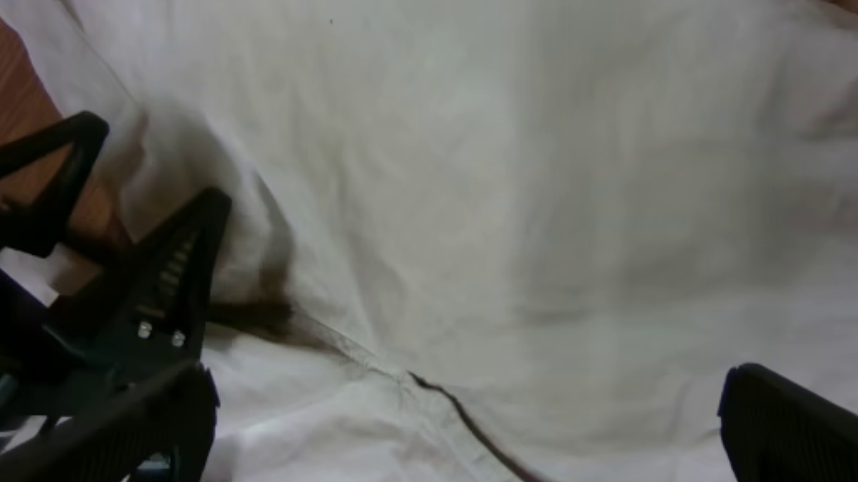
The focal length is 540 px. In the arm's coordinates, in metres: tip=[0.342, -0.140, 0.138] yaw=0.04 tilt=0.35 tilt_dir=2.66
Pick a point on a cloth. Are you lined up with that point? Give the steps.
Cloth: at (603, 177)
Spot straight below the gripper: (573, 190)
Error right in the picture ≈ 0.012 m
Error up in the picture ≈ 0.007 m
Picture right, in the arm's axes = (cos(yaw), sin(yaw)) = (cos(0.04), sin(0.04)) = (0.999, 0.040)
Picture up, in the arm's axes = (-sin(yaw), cos(yaw)) = (-0.040, 0.999)
Move = error right * picture right + error up * picture up = 0.012 * (0.999, 0.040) + 0.007 * (-0.040, 0.999) = (0.012, 0.007) m
New position = tip + move = (0.342, -0.140) + (0.012, 0.007) = (0.354, -0.133) m
Length of the move = sqrt(0.012^2 + 0.007^2) = 0.014 m
Lined up (within 0.02 m)? 0.014 < 0.02, so yes
